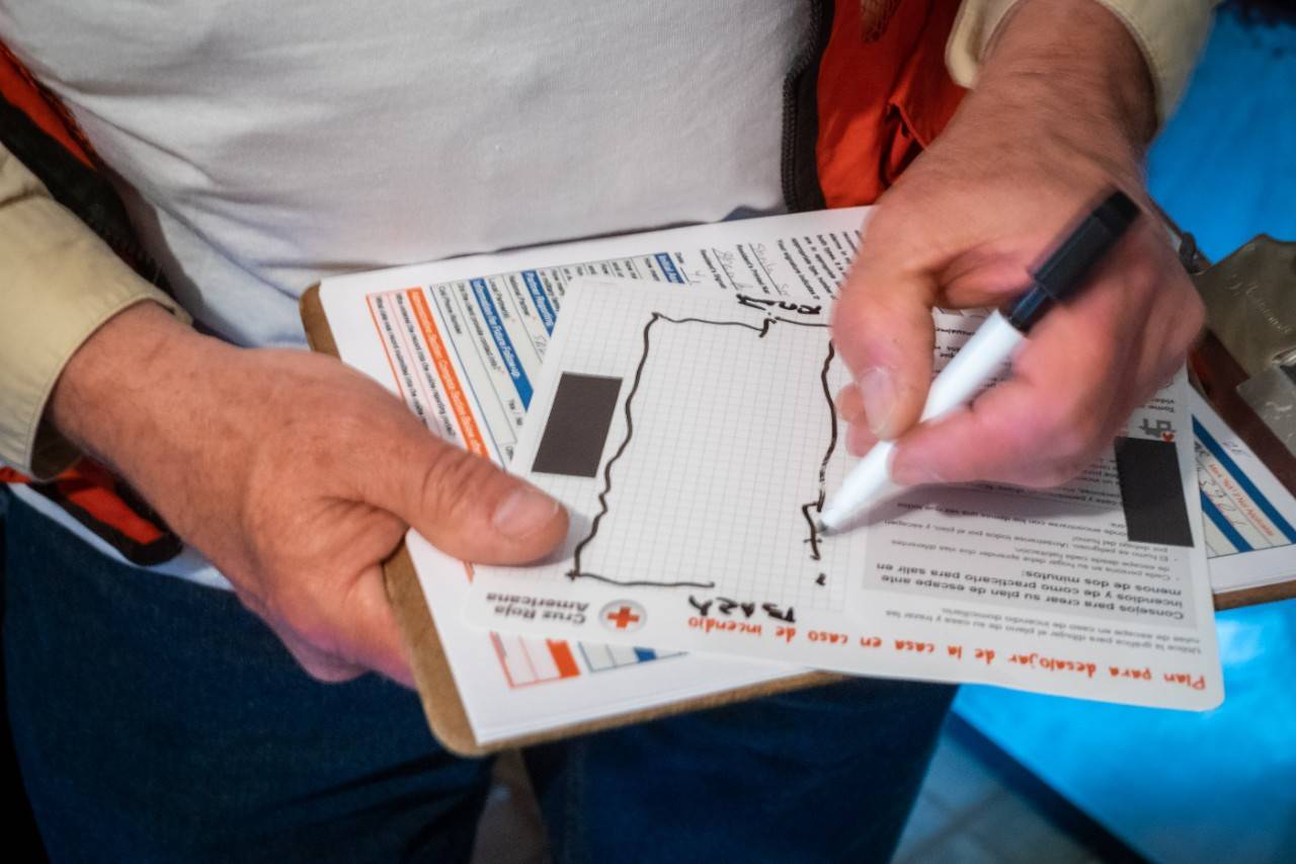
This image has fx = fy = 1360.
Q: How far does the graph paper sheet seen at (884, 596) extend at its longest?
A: 22.9 cm.
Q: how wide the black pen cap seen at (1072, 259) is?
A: 1.1 cm.
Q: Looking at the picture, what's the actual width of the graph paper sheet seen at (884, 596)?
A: 12.1 cm.
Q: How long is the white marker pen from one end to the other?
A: 13.1 cm.
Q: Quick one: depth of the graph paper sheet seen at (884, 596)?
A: 42.3 cm.
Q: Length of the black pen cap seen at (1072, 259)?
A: 4.7 cm.
